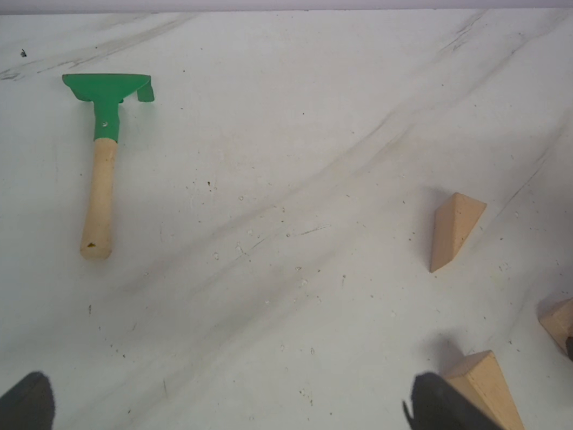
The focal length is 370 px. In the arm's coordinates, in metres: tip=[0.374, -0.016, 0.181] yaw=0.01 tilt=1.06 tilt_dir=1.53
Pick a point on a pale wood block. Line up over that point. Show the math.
Pale wood block: pixel (566, 321)
Where the gripper would land: (216, 426)
Gap right in the picture ~ 0.254 m
Gap up in the picture ~ 0.058 m
Picture right, in the arm's axes = (cos(yaw), sin(yaw)) = (cos(0.01), sin(0.01)) = (1.000, 0.010)
Picture up, in the arm's axes = (-sin(yaw), cos(yaw)) = (-0.010, 1.000)
Move = gap right * picture right + gap up * picture up = 0.254 * (1.000, 0.010) + 0.058 * (-0.010, 1.000) = (0.253, 0.061) m
Goal = tip + move = (0.374, -0.016) + (0.253, 0.061) = (0.627, 0.045) m
Length of the move = sqrt(0.253**2 + 0.061**2) = 0.260 m
Already lined up (within 0.02 m)? 0.260 >= 0.02, so no
